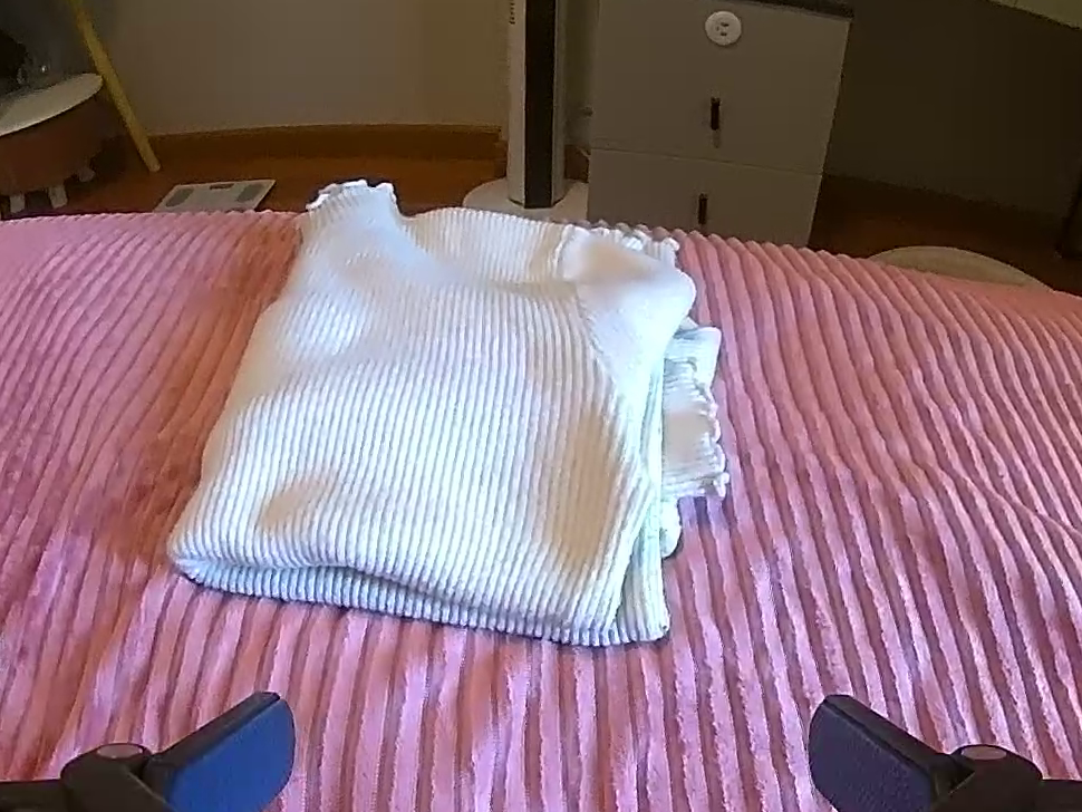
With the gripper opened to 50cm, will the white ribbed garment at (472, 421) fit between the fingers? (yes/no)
Yes

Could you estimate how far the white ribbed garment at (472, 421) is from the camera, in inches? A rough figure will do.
12in

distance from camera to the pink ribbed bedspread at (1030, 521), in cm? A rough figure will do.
34cm

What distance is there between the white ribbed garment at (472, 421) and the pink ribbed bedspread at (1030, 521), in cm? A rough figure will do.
25cm

